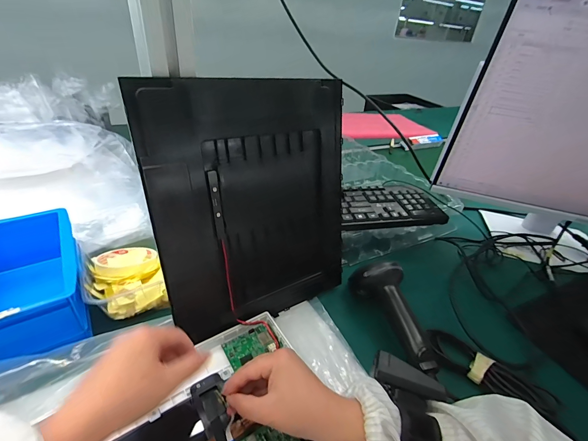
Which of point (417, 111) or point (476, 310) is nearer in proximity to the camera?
point (476, 310)

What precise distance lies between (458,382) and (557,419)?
9.8cm

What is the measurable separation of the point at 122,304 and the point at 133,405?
212 millimetres

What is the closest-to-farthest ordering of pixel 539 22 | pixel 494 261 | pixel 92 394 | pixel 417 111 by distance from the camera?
pixel 92 394
pixel 539 22
pixel 494 261
pixel 417 111

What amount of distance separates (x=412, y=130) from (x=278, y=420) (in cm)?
121.0

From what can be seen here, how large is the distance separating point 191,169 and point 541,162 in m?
0.680

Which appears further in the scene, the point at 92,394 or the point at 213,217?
the point at 213,217

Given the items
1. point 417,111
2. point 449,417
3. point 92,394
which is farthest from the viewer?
point 417,111

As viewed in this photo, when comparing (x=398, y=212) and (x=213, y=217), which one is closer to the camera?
(x=213, y=217)

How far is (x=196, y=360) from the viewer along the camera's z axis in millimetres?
263

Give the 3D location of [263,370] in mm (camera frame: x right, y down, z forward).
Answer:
(-28, 139, 281)

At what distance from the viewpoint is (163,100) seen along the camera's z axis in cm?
26.3

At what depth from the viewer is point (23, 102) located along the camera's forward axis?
0.706 m

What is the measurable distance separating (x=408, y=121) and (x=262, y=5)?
817 millimetres

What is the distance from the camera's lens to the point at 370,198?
1.835ft

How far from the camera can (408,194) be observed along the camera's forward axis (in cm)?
58.3

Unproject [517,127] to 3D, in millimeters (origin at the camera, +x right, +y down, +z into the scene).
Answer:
(417, -174, 555)

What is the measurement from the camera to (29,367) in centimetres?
29.9

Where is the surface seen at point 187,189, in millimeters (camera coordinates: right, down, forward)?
(-104, -30, 293)

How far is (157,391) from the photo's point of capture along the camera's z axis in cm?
22.6

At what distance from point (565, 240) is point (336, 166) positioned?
58.0cm

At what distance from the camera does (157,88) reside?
0.846ft

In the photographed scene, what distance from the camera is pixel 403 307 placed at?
1.309 feet
